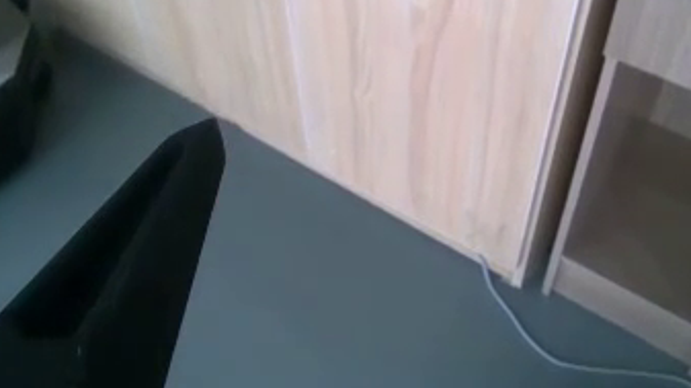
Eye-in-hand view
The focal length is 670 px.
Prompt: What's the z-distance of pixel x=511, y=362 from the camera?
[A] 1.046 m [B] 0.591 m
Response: [A]

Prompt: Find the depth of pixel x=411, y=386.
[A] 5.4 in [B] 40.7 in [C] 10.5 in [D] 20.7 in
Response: [B]

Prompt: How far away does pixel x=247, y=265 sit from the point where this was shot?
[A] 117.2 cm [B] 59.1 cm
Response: [A]

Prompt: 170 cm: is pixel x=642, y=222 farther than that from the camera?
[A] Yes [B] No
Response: [B]

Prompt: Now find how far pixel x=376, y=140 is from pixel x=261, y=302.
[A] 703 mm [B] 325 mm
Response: [B]

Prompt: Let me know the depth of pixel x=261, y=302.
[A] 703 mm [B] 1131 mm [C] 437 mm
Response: [B]

